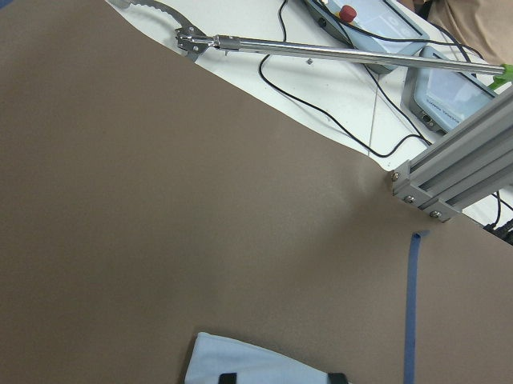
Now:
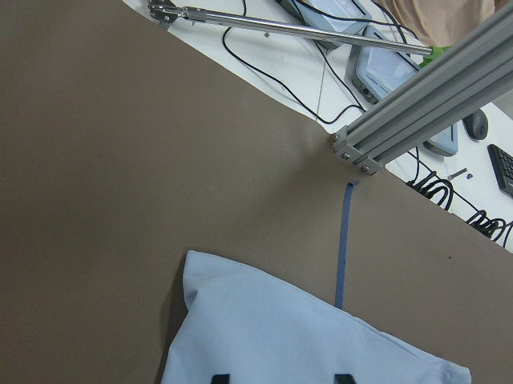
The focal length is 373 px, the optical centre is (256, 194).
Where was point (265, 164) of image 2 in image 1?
[304, 213]
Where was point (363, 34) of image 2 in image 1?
[420, 55]
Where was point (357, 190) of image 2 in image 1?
[425, 242]
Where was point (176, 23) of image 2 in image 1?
[207, 53]
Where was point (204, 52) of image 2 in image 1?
[239, 83]
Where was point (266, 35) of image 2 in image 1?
[309, 62]
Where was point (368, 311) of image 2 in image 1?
out of view
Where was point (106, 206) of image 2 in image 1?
[90, 279]
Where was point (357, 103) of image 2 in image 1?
[416, 132]
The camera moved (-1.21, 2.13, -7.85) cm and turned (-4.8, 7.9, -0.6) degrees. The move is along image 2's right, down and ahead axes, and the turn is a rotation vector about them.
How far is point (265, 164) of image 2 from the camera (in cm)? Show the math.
Same point in image 1: (304, 213)
Lens distortion: small
Corrected for the turn = (304, 213) rotated by (4.8, -7.9, 0.6) degrees = (252, 182)
Disparity in y = 182 - 164 = 18 px
Pixels from centre = 182 - 194 = -12 px
Depth = (focal length * move down - pixels from centre * move ahead) / disparity = (373 * 2.13 - (-12) * (-7.85)) / 18 = (794.49 - 94.2) / 18 = 700.29 / 18 = 38.9 cm
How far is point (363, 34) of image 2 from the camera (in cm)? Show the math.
Same point in image 1: (420, 55)
Lens distortion: small
Corrected for the turn = (420, 55) rotated by (4.8, -7.9, 0.6) degrees = (368, 28)
Disparity in y = 28 - 34 = -6 px, too small to triangulate
Depth by eye ≈ 83.0 cm
